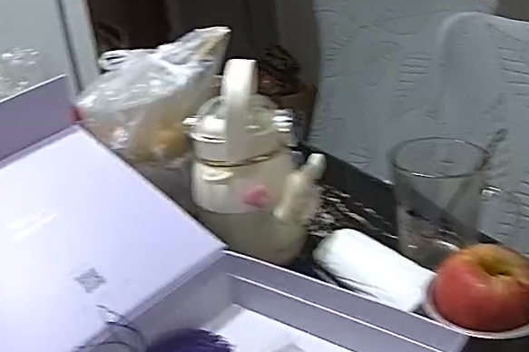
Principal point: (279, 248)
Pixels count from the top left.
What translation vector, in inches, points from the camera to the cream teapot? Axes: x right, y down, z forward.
(-1.0, -2.6, 18.5)

